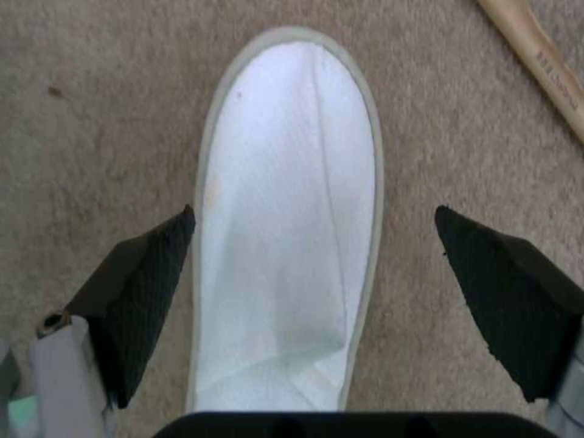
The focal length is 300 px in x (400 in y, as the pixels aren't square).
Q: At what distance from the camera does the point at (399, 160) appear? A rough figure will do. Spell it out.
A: twenty-one centimetres
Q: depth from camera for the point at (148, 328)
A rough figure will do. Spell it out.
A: nine centimetres
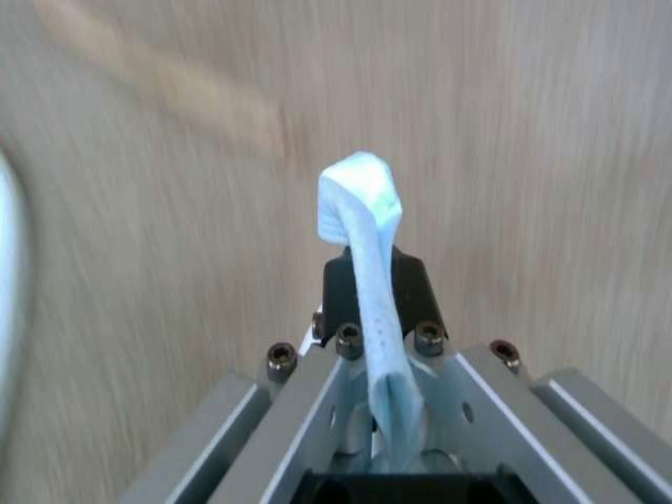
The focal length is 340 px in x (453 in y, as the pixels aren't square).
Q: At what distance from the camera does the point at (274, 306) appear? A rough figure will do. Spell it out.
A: twenty-six centimetres
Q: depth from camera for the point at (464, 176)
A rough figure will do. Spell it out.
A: twenty-eight centimetres
